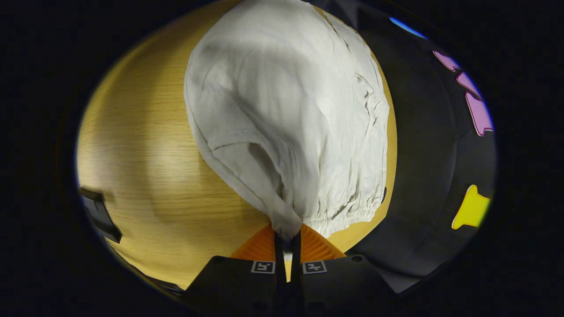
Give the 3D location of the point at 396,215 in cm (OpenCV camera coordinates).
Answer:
(41.6, 22.0, 35.3)

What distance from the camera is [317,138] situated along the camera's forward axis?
0.436 feet

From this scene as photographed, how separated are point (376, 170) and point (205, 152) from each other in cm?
28.1

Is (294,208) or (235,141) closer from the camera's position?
(235,141)

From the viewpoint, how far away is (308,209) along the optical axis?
0.13 metres

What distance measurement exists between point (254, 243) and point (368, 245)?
0.60 m

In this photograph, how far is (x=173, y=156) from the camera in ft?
0.26

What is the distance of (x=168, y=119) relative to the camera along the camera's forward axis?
73 mm

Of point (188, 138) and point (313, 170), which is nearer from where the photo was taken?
point (188, 138)

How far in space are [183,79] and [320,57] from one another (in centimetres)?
16.6

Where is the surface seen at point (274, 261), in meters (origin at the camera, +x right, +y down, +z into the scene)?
(-0.005, 0.066, 0.063)

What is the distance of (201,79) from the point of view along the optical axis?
0.249 ft

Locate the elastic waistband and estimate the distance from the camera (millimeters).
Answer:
[348, 215], 181 millimeters

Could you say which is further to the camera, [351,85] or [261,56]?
[351,85]

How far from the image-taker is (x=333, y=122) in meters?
0.15

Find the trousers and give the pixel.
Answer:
(287, 110)

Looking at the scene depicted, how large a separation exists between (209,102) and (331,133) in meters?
0.12

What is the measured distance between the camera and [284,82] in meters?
0.11

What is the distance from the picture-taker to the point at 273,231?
0.351ft

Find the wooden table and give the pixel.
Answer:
(145,167)
